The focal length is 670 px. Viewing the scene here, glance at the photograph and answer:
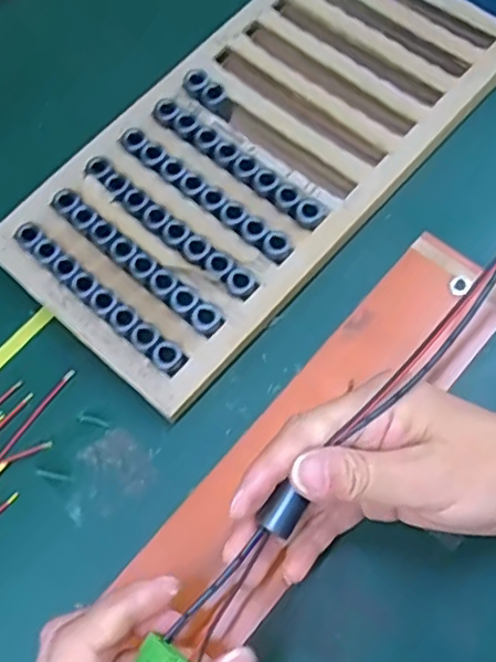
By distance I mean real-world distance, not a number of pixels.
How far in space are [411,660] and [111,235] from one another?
291 millimetres

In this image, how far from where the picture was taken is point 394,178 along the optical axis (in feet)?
1.40

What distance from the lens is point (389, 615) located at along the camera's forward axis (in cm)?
35.8

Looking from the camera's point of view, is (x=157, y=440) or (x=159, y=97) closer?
(x=157, y=440)

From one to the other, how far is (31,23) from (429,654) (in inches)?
19.09

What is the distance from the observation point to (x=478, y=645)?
0.35 metres

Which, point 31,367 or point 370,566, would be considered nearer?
point 370,566

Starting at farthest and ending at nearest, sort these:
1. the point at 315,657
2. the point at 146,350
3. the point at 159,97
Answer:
the point at 159,97, the point at 146,350, the point at 315,657

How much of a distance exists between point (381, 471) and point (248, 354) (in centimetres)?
14.4

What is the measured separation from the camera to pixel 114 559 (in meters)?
0.37

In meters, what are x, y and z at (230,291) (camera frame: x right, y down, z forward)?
(-0.011, -0.024, 0.396)

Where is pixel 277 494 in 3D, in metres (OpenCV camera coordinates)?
(0.013, 0.071, 0.291)

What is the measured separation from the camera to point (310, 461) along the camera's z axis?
28.0 centimetres

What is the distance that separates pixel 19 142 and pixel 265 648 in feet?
1.21

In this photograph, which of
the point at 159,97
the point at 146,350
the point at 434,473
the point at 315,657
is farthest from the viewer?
the point at 159,97

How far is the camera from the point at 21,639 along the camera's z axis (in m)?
0.36

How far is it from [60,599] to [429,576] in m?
0.20

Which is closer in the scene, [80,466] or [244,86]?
[80,466]

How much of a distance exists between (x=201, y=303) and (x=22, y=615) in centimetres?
19.6

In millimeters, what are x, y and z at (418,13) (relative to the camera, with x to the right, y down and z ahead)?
(120, -223, 468)

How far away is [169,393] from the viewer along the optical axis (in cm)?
38.2

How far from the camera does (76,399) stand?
1.333 ft

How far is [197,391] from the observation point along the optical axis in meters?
0.39
